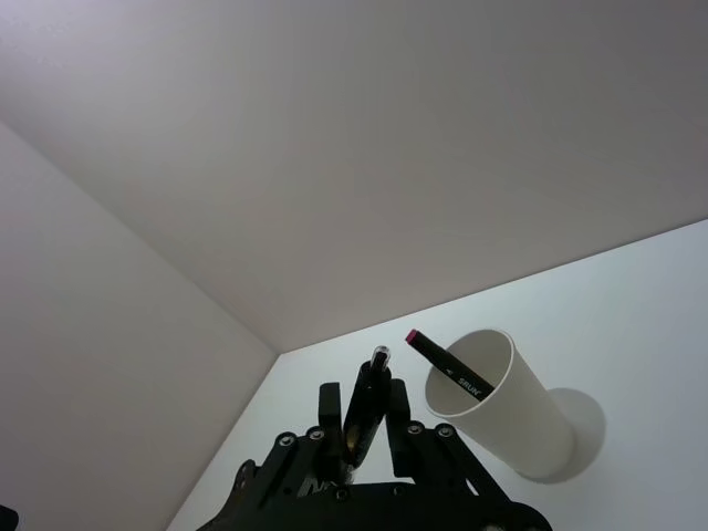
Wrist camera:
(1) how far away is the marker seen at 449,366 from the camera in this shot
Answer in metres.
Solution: about 0.376 m
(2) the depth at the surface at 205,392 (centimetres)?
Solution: about 92.5 cm
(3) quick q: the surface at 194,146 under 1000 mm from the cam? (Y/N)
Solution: Y
